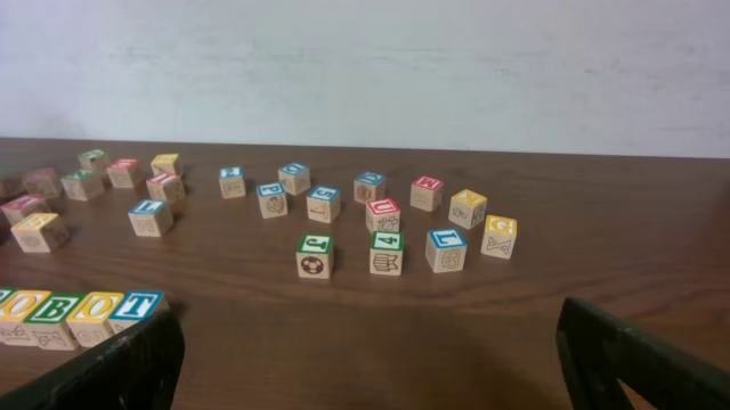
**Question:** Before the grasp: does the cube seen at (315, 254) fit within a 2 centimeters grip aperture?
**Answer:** No.

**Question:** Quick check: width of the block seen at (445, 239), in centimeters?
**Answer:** 3.8 centimeters.

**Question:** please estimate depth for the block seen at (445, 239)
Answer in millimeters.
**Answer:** 356 millimeters.

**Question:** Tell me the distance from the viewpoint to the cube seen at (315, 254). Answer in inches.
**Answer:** 13.3 inches.

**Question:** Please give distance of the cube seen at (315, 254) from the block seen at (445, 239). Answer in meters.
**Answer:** 0.124 meters.

